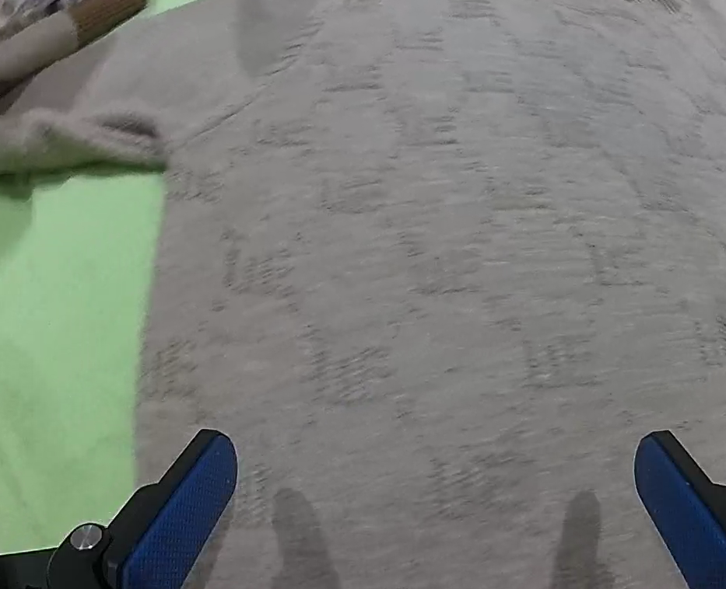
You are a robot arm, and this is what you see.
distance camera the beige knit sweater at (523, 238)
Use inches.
7.2 inches
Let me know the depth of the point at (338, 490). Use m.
0.142 meters
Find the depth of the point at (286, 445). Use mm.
149 millimeters
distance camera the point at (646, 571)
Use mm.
121 millimeters
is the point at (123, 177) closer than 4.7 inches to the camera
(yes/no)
No
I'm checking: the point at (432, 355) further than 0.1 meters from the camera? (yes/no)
Yes
